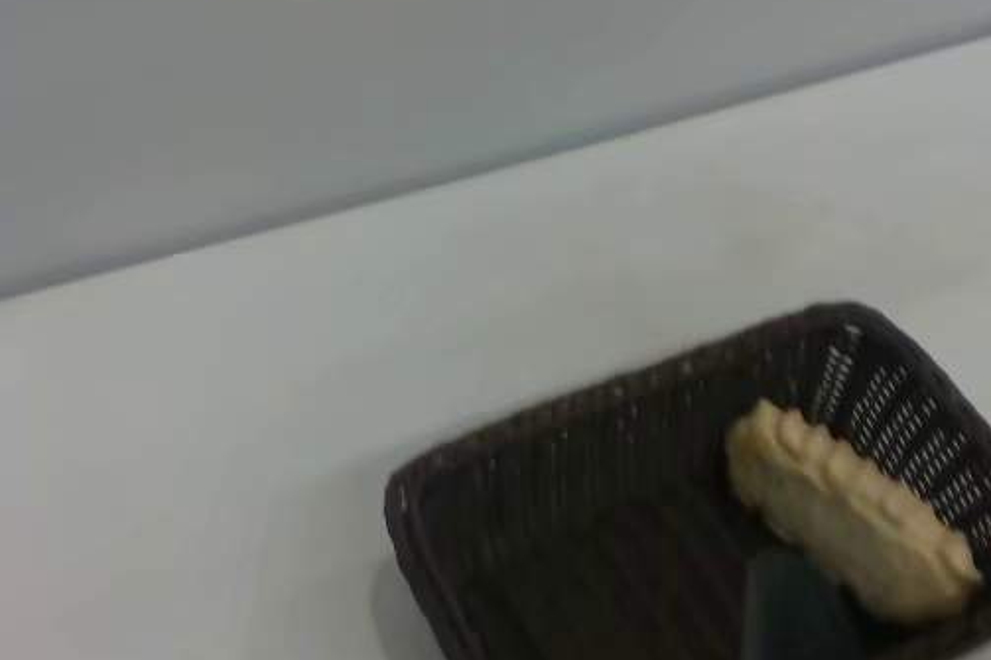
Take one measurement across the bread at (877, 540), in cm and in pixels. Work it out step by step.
Physical size ≈ 14.4 cm
Endpoints: (737, 421), (958, 608)
Apparent size = sqrt((958 - 737)^2 + (608 - 421)^2) = 289 px
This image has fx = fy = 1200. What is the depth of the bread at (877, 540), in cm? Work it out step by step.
Depth = focal length * physical size / apparent size = 1200 * 14.4 / 289 = 59.8 cm
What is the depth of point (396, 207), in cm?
82.0
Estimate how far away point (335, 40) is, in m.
0.723
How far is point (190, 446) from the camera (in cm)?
68.9
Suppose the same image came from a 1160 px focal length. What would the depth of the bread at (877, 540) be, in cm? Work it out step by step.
Depth = focal length * physical size / apparent size = 1160 * 14.4 / 289 = 57.8 cm
